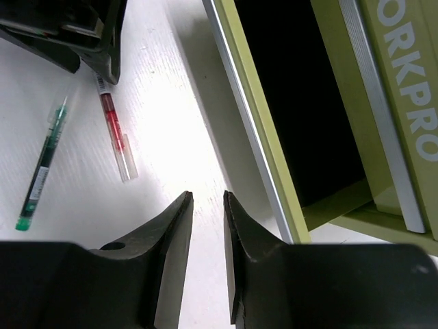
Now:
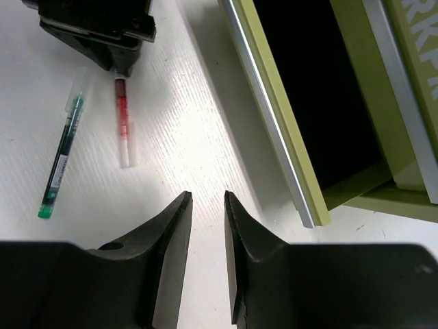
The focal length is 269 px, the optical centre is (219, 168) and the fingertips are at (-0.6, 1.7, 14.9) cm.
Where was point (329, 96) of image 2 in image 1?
[315, 114]
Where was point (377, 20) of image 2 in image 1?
[360, 49]
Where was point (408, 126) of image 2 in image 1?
[387, 153]
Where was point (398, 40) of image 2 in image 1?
[380, 71]
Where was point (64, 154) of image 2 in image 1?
[45, 166]
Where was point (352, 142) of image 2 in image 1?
[336, 160]
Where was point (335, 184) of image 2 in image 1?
[318, 201]
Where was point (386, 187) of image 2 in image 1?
[367, 208]
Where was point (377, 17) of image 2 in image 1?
[361, 46]
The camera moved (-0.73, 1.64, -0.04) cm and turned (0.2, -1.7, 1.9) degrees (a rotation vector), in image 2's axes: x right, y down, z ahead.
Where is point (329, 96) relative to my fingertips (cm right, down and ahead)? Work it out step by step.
Same point in image 1: (315, 114)
Lens distortion: small
Without the rotation = (315, 114) rotated by (-0.2, 1.7, -1.9) degrees = (322, 111)
Disparity in y = 111 - 96 = 15 px
Pixels from centre = 111 - 168 = -57 px
Depth = (focal length * move down - pixels from centre * move ahead) / disparity = (269 * 1.64 - (-57) * (-0.04)) / 15 = (441.16 - 2.28) / 15 = 438.88 / 15 = 29.3 cm
Right of the camera = (x - centre x) * depth / focal length = (329 - 219) * 29.3 / 269 = 12.0 cm
Down from the camera = (y - centre y) * depth / focal length = (96 - 168) * 29.3 / 269 = -7.8 cm
From the fingertips = (right, down, depth) - fingertips = (12.0, -7.8, 29.3) - (-0.6, 1.7, 14.9) = (12.6, -9.5, 14.4) cm
If I closed now, would that point be between the fingertips? no
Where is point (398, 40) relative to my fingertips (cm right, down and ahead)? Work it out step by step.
Same point in image 1: (380, 71)
Lens distortion: small
Without the rotation = (380, 71) rotated by (-0.2, 1.7, -1.9) degrees = (387, 65)
Disparity in y = 65 - 40 = 25 px
Pixels from centre = 65 - 168 = -103 px
Depth = (focal length * move down - pixels from centre * move ahead) / disparity = (269 * 1.64 - (-103) * (-0.04)) / 25 = (441.16 - 4.12) / 25 = 437.04 / 25 = 17.5 cm
Right of the camera ≈ 11.9 cm
Down from the camera ≈ -8.4 cm
From the fingertips = (right, down, depth) - fingertips = (11.9, -8.4, 17.5) - (-0.6, 1.7, 14.9) = (12.5, -10.1, 2.6) cm
If I closed now, would that point be between the fingertips? no
